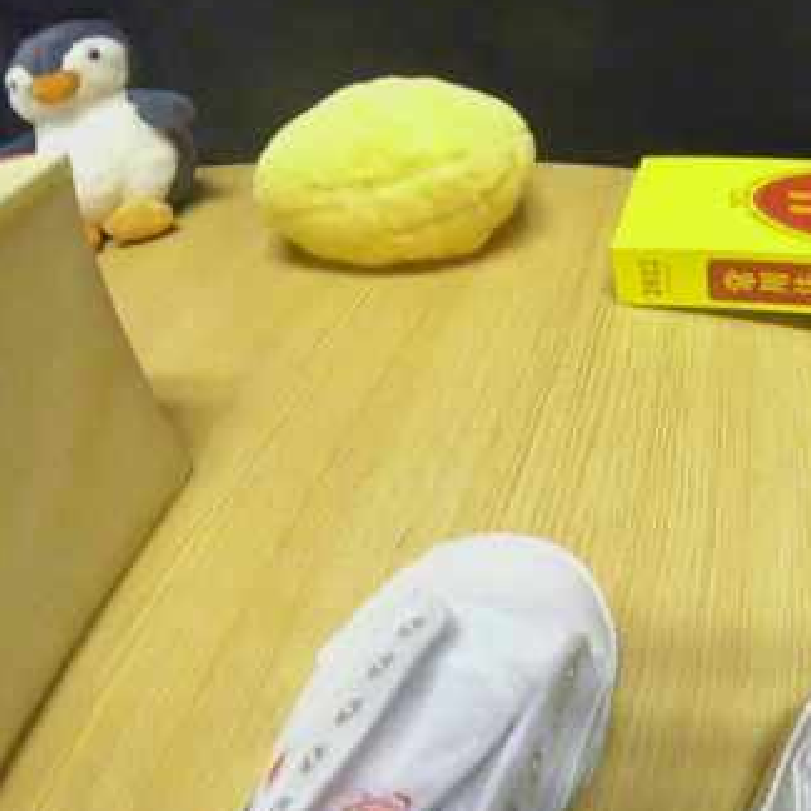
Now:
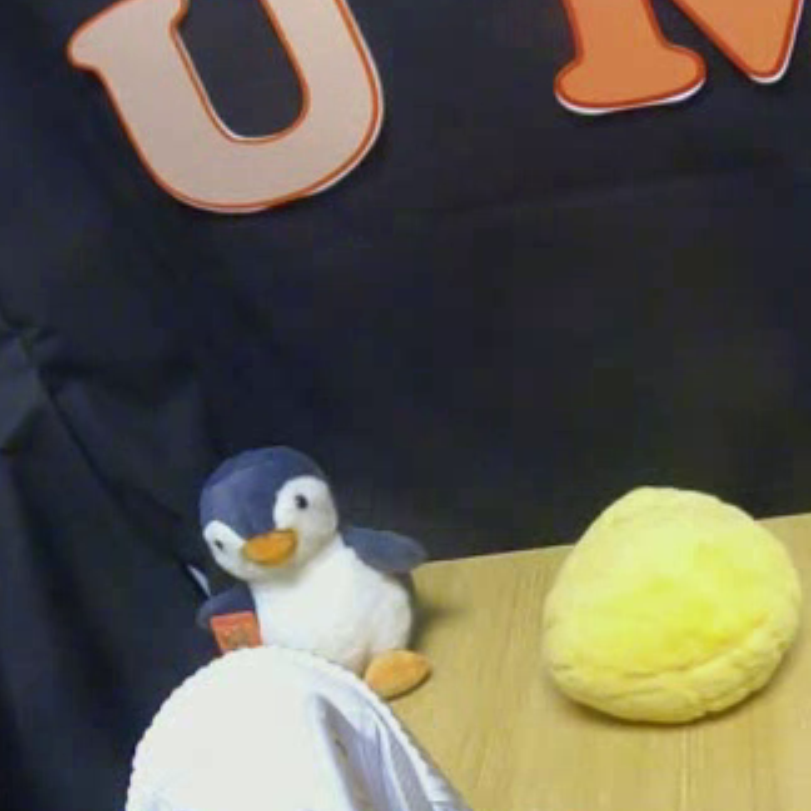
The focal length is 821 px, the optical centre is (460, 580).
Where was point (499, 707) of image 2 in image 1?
[216, 254]
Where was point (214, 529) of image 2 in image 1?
[13, 73]
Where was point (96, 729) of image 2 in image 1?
out of view
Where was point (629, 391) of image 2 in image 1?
[468, 49]
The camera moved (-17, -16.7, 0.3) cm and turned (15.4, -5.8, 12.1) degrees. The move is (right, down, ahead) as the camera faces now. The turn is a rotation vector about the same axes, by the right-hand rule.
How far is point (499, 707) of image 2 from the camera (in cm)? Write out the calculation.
In image 1: (216, 254)
Lens distortion: too large to triangulate
Depth ≈ 56.1 cm
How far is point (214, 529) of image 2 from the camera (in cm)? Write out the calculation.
In image 1: (13, 73)
Lens distortion: too large to triangulate
Depth ≈ 53.3 cm
